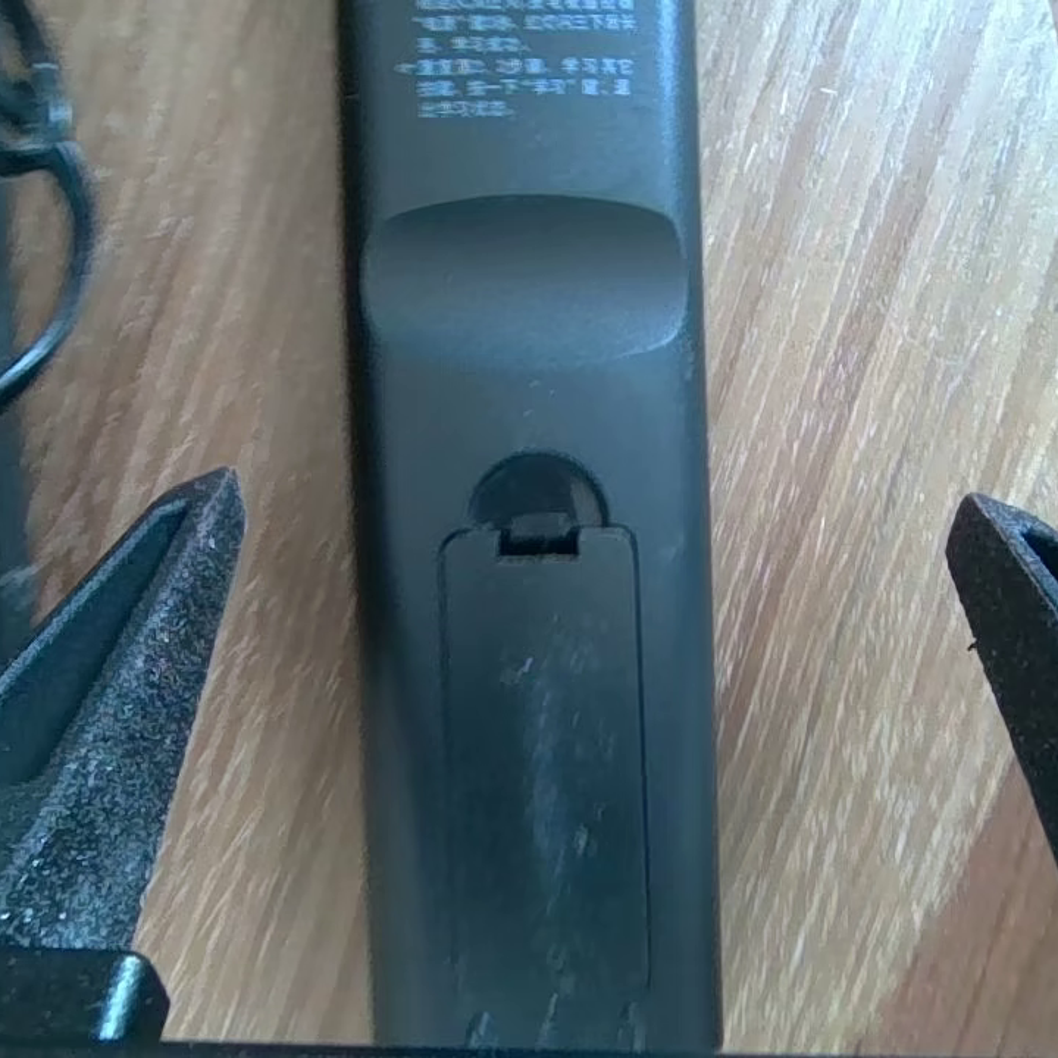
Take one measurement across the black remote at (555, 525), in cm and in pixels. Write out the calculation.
Physical size ~ 4.4 cm
Opposite edges: (355, 531), (708, 521)
Size in the image = sqrt((708 - 355)**2 + (531 - 521)**2) = 353 px
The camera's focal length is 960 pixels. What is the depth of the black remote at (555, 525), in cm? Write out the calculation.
Distance = focal length * physical size / size in the image = 960 * 4.4 / 353 = 12.0 cm
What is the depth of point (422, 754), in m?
0.117
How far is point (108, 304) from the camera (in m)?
0.144
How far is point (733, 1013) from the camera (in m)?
0.149
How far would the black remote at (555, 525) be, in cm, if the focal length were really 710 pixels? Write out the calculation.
Distance = focal length * physical size / size in the image = 710 * 4.4 / 353 = 8.8 cm
